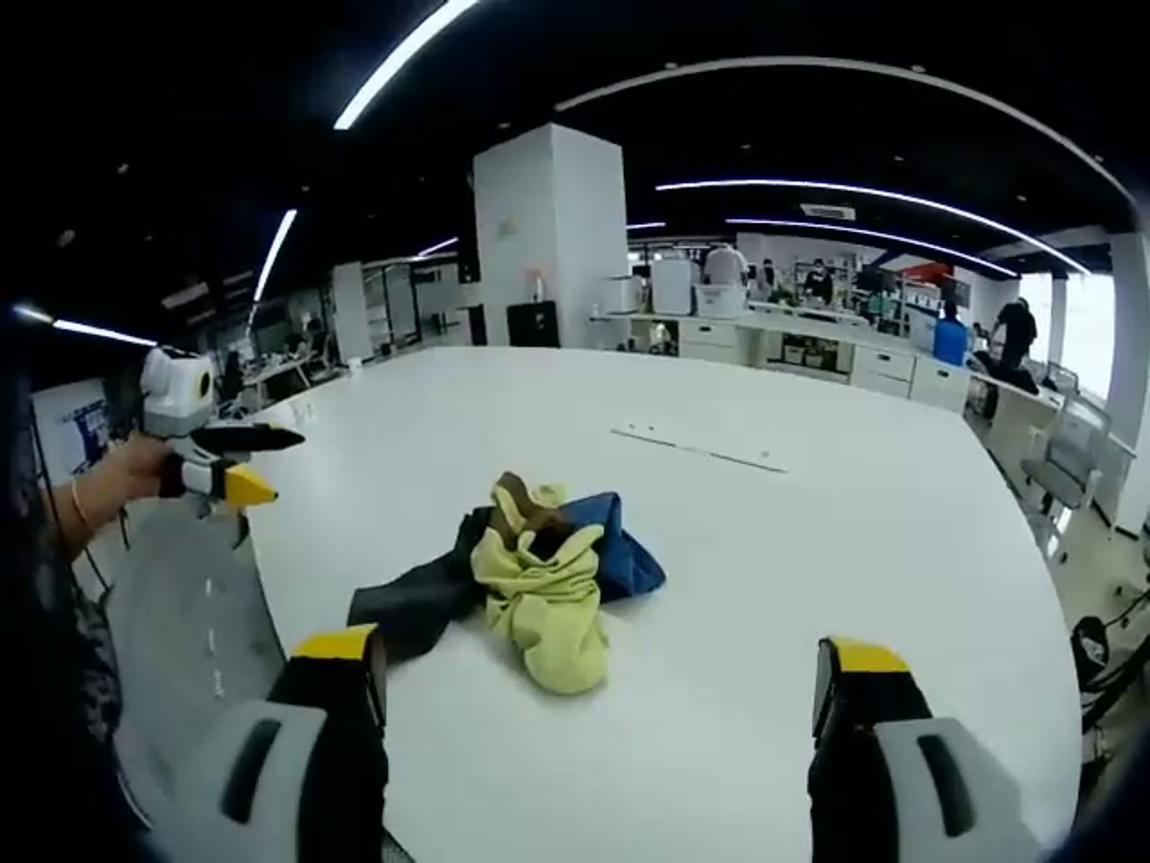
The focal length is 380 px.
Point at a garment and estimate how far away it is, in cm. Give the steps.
Pixel: (536, 567)
Endpoints: (486, 586), (596, 582)
Apparent span = sqrt((596 - 486)^2 + (586 - 582)^2) = 110 px
True span ≈ 8.5 cm
Distance = focal length * true span / apparent span = 380 * 8.5 / 110 = 29.4 cm
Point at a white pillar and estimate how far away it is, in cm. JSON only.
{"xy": [548, 187], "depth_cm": 247.5}
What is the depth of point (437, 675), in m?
0.243
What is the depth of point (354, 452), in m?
0.654
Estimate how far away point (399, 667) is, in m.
0.246
